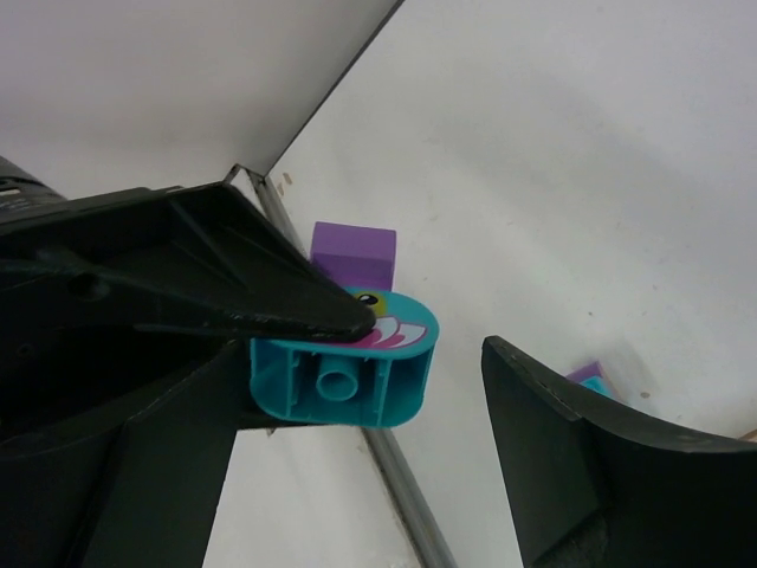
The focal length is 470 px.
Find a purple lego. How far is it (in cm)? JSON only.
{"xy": [354, 252], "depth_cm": 17.5}
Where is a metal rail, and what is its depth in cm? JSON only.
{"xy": [407, 509], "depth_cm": 43.1}
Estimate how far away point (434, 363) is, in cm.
44.7
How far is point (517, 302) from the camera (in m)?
0.407
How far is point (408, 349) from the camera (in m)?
0.145
